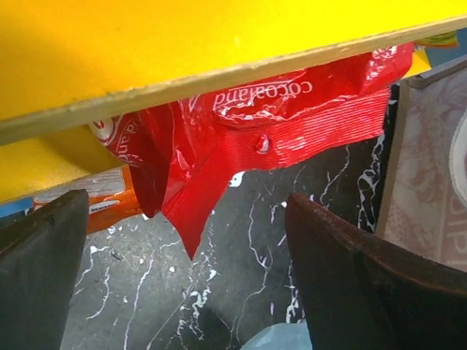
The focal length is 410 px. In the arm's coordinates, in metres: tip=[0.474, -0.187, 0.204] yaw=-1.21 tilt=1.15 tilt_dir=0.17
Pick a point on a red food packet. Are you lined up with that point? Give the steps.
Red food packet: pixel (258, 125)
Where the gripper would land if lowered vertically: (185, 201)
Error right in the image ≈ 0.028 m
Error up in the image ≈ 0.031 m
Image right, in the arm's axes = (cos(yaw), sin(yaw)) = (cos(-1.21), sin(-1.21)) = (0.353, -0.936)
Image up, in the arm's axes = (-sin(yaw), cos(yaw)) = (0.936, 0.353)
Move = error right × image right + error up × image up = 0.028 × (0.353, -0.936) + 0.031 × (0.936, 0.353) = (0.039, -0.015) m
Target = tip + move = (0.474, -0.187) + (0.039, -0.015) = (0.513, -0.202) m
Length of the move = √(0.039² + (-0.015)²) = 0.042 m
Lined up (within 0.02 m)? 0.042 ≥ 0.02, so no
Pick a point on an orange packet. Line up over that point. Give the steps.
Orange packet: pixel (114, 206)
Where the gripper would land if lowered vertically: (185, 201)
Error right in the image ≈ 0.002 m
Error up in the image ≈ 0.010 m
Image right, in the arm's axes = (cos(yaw), sin(yaw)) = (cos(-1.21), sin(-1.21)) = (0.353, -0.936)
Image up, in the arm's axes = (-sin(yaw), cos(yaw)) = (0.936, 0.353)
Move = error right × image right + error up × image up = 0.002 × (0.353, -0.936) + 0.010 × (0.936, 0.353) = (0.010, 0.002) m
Target = tip + move = (0.474, -0.187) + (0.010, 0.002) = (0.484, -0.185) m
Length of the move = √(0.010² + 0.002²) = 0.010 m
Lined up to begin with (within 0.02 m)? 0.010 < 0.02, so yes
